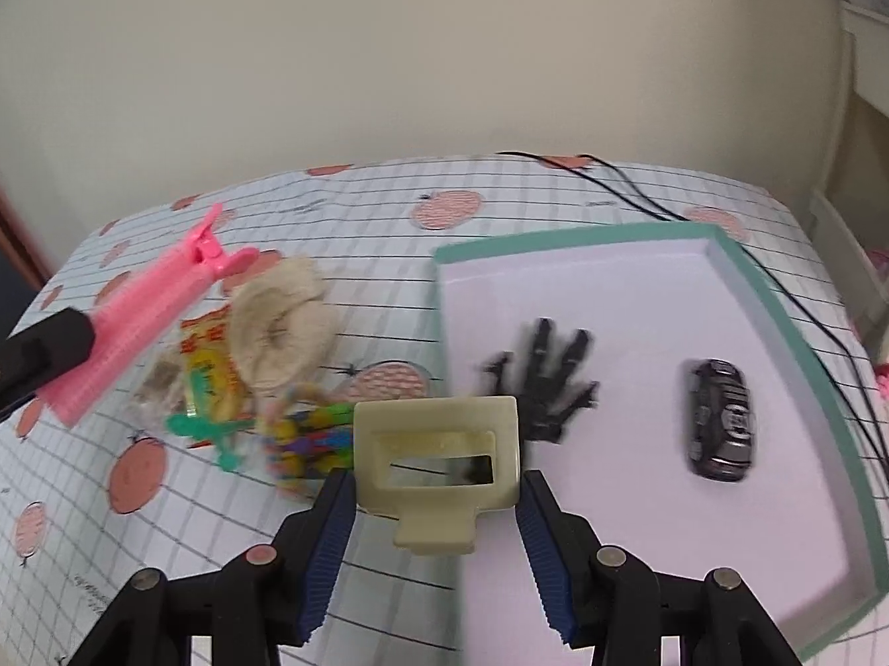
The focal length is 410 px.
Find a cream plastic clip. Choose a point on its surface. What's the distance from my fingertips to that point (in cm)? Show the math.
Where the fingertips would meet: pixel (434, 483), depth: about 12.9 cm
Cream plastic clip: pixel (436, 518), depth: about 11.9 cm
Forward = object depth - fingertip depth = 11.9 - 12.9 = -1.0 cm
Right of the fingertips: about 0.1 cm
Down from the fingertips: about 0.8 cm
Total distance = sqrt(forward^2 + right^2 + down^2) = sqrt((-1.0)^2 + 0.1^2 + 0.8^2) = 1.3 cm
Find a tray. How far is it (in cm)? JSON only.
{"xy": [664, 297], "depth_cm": 24.8}
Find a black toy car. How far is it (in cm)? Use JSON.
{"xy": [719, 401], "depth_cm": 16.8}
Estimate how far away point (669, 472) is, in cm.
17.9
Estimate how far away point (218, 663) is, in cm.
4.6
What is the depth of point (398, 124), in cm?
45.3
